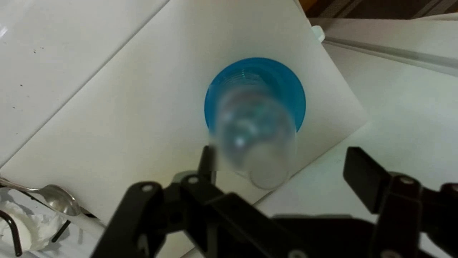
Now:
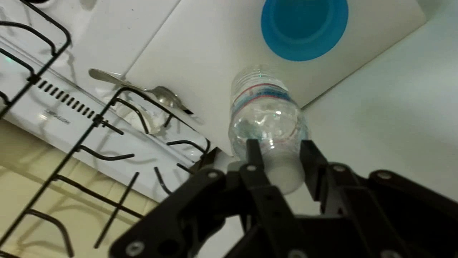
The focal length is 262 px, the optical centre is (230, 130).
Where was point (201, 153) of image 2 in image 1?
out of view
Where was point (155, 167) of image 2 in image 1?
out of view
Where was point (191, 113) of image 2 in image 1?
[95, 217]
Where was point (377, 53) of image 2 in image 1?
[320, 152]
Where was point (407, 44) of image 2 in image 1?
[350, 144]
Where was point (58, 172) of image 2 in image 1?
out of view
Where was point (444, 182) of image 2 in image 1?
out of view
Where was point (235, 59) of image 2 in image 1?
[158, 153]
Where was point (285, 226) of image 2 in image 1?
on the gripper
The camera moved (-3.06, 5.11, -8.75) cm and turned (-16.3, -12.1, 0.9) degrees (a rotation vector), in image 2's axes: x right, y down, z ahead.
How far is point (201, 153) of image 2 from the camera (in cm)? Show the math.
In image 1: out of view, so can't triangulate
Estimated depth ≈ 62.5 cm
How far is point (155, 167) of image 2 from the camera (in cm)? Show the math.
In image 1: out of view, so can't triangulate
Estimated depth ≈ 59.0 cm
